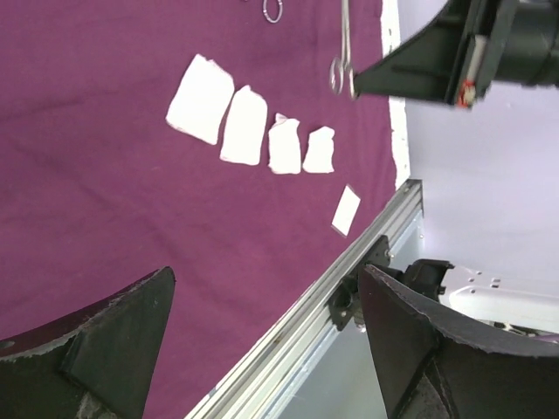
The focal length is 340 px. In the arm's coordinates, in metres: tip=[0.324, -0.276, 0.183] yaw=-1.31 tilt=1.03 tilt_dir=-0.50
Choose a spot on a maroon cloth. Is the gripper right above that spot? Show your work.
Maroon cloth: pixel (113, 196)
Going straight down, the gripper lands at: (104, 218)
Error right in the picture ~ 0.008 m
Error up in the picture ~ 0.015 m
Picture right, in the arm's axes = (cos(yaw), sin(yaw)) = (cos(-1.31), sin(-1.31)) = (0.258, -0.966)
Picture up, in the arm's axes = (-sin(yaw), cos(yaw)) = (0.966, 0.258)
Move = error right * picture right + error up * picture up = 0.008 * (0.258, -0.966) + 0.015 * (0.966, 0.258) = (0.017, -0.004) m
Goal = tip + move = (0.324, -0.276) + (0.017, -0.004) = (0.341, -0.280) m
Length of the move = sqrt(0.017**2 + (-0.004)**2) = 0.017 m
Lined up (within 0.02 m)? 0.017 < 0.02, so yes
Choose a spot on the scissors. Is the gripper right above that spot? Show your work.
Scissors: pixel (342, 70)
Going straight down, the gripper lands at: (104, 218)
Error right in the picture ~ 0.152 m
Error up in the picture ~ 0.117 m
Picture right, in the arm's axes = (cos(yaw), sin(yaw)) = (cos(-1.31), sin(-1.31)) = (0.258, -0.966)
Picture up, in the arm's axes = (-sin(yaw), cos(yaw)) = (0.966, 0.258)
Move = error right * picture right + error up * picture up = 0.152 * (0.258, -0.966) + 0.117 * (0.966, 0.258) = (0.152, -0.117) m
Goal = tip + move = (0.324, -0.276) + (0.152, -0.117) = (0.476, -0.393) m
Length of the move = sqrt(0.152**2 + (-0.117)**2) = 0.192 m
Lined up (within 0.02 m)? 0.192 >= 0.02, so no
